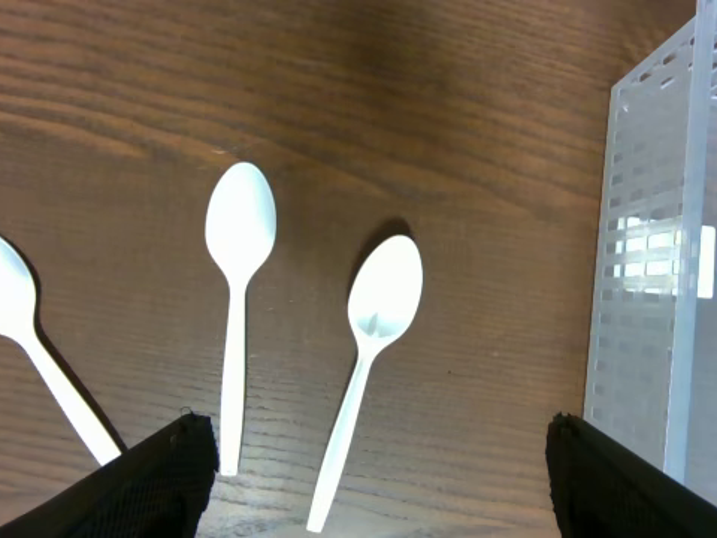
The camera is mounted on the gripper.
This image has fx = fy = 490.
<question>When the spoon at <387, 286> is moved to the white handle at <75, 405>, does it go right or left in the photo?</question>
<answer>left</answer>
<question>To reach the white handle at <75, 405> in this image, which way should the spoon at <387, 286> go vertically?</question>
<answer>down</answer>
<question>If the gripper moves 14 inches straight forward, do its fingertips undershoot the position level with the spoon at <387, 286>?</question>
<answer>no</answer>
